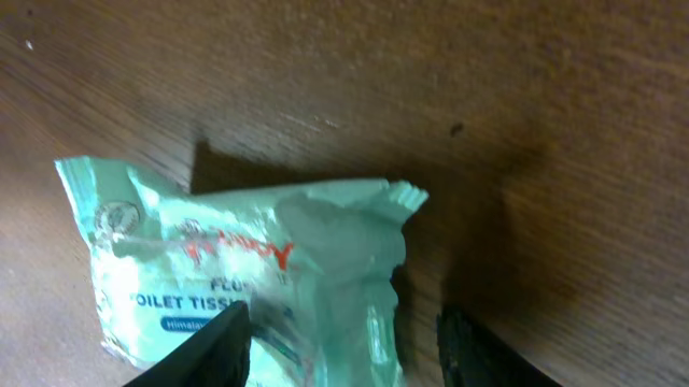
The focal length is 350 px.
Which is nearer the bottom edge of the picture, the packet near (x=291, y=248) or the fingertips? the fingertips
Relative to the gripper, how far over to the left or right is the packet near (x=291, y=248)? left 1.2 centimetres
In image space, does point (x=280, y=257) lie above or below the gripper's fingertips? above
